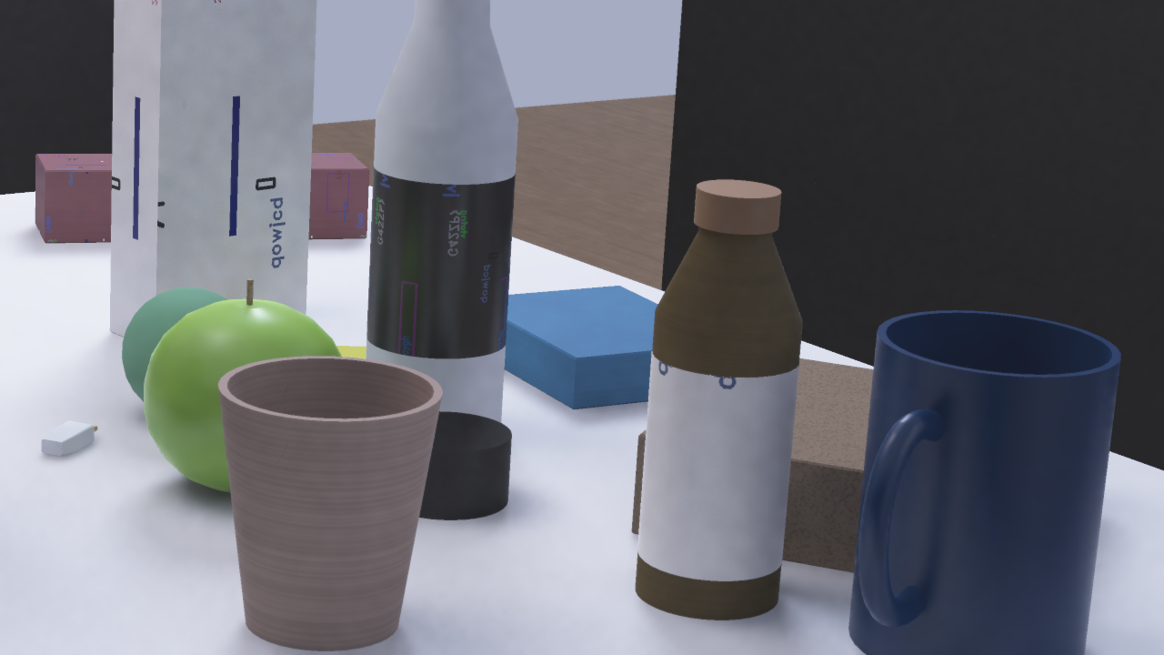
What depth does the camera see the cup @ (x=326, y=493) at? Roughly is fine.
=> 834 mm, roughly.
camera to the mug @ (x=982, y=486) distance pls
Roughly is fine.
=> Around 843 mm.
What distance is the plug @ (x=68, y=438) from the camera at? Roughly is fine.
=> Looks like 1034 mm.
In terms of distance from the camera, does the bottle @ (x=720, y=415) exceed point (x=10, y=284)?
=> no
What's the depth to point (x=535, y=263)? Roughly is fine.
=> Point (x=535, y=263) sits about 1402 mm away.
